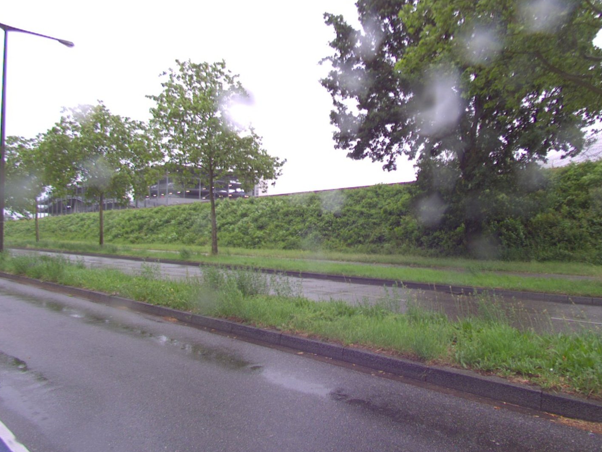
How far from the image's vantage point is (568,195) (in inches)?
982

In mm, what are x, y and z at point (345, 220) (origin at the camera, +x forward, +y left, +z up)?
(34670, -3681, 472)

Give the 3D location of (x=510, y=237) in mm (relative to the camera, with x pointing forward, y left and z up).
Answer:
(23848, -12003, -640)

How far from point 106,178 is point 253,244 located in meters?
13.4

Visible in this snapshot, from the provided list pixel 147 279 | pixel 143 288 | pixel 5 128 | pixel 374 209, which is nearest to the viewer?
pixel 143 288

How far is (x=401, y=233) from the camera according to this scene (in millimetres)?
28838

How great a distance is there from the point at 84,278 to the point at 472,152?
20.8m

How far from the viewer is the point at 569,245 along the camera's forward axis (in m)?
21.4

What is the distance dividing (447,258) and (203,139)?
15346 millimetres

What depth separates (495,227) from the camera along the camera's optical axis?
25978 mm

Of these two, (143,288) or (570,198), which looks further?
(570,198)

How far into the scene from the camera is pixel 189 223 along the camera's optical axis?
50484 mm

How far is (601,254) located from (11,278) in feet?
79.0

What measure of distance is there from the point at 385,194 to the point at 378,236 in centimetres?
680

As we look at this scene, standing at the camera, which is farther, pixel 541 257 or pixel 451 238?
pixel 451 238

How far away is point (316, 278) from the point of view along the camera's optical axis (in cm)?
1548

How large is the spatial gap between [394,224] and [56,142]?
84.6 feet

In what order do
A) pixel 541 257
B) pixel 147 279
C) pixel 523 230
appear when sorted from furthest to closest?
pixel 523 230
pixel 541 257
pixel 147 279

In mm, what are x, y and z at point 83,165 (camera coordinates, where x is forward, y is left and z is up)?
(30493, 15322, 4162)

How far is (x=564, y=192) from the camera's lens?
25.3m

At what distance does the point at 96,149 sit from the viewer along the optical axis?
113 ft

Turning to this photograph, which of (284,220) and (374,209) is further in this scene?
(284,220)

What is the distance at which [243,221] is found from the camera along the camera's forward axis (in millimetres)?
44885
